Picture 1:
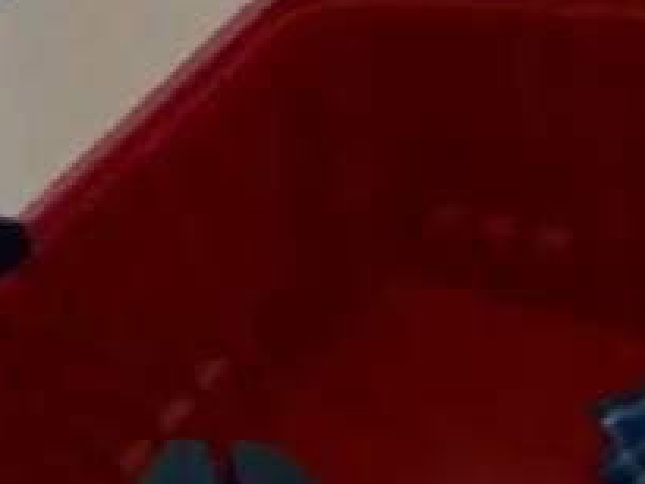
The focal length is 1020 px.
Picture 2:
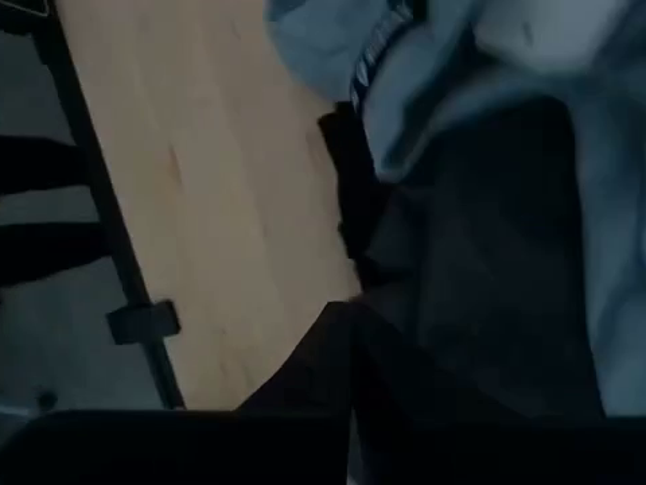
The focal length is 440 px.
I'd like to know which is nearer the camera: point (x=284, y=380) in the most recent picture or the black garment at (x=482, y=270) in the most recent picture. Point (x=284, y=380) in the most recent picture is closest.
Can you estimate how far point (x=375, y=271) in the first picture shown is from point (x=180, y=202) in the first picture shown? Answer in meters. They're about 0.16 meters apart.
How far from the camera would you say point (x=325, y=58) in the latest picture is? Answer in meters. 0.22 meters or so.
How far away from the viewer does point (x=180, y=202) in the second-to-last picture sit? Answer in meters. It's about 0.50 meters away.
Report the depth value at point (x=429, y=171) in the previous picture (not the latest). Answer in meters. 0.58 meters, roughly.
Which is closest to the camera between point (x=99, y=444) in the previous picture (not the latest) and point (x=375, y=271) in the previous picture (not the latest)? That's point (x=99, y=444) in the previous picture (not the latest).
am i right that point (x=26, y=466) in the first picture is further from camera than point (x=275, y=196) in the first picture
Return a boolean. False
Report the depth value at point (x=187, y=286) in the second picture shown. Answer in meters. Its depth is about 0.31 meters.
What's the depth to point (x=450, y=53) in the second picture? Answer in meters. I'd say 0.15 meters.
